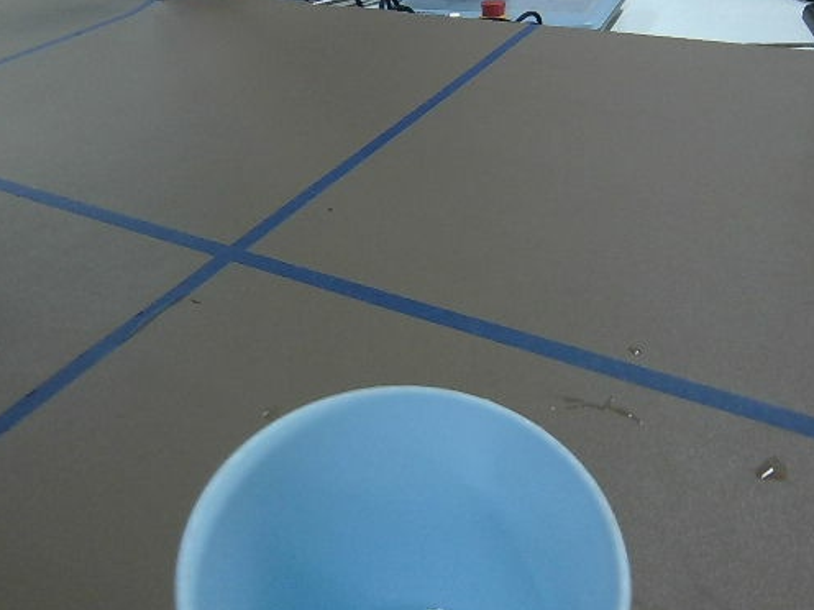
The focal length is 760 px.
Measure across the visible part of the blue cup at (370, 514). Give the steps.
Physical size ≈ 7.5 cm
Edges: (192, 514), (612, 514)
Size in pixels = 612 - 192 = 420 px
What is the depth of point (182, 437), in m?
0.269
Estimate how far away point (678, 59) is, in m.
0.556
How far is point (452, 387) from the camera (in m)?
0.281
